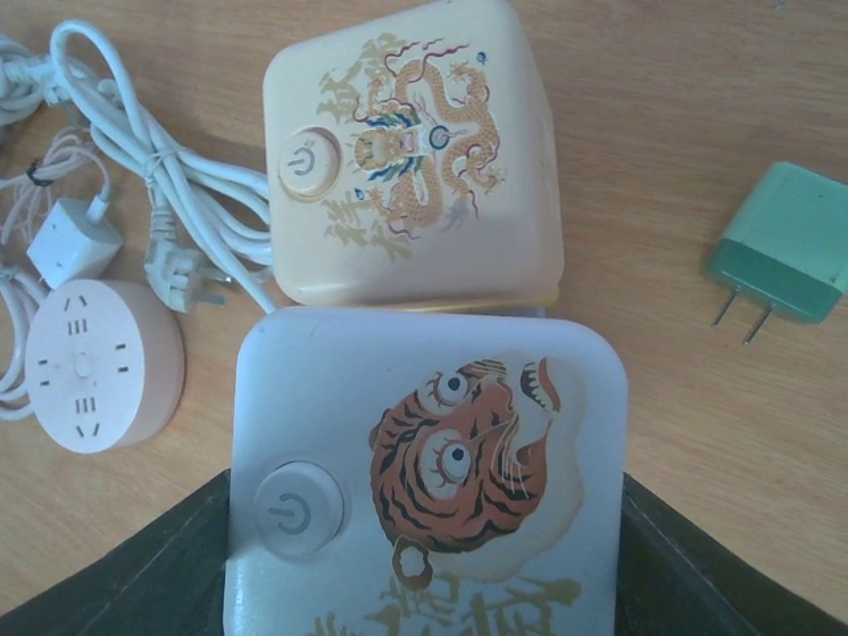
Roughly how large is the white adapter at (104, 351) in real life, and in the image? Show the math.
True span ≈ 9.4 cm
Edges: (104, 281), (104, 449)
Span in the image = 449 − 281 = 168 px
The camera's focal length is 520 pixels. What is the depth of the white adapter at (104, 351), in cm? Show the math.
Depth = focal length × true span / span in the image = 520 × 9.4 / 168 = 29.1 cm
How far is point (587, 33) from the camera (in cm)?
22.5
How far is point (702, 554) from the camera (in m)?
0.065
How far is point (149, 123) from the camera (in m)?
0.281
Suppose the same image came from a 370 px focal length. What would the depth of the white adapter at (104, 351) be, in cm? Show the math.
Depth = focal length × true span / span in the image = 370 × 9.4 / 168 = 20.7 cm
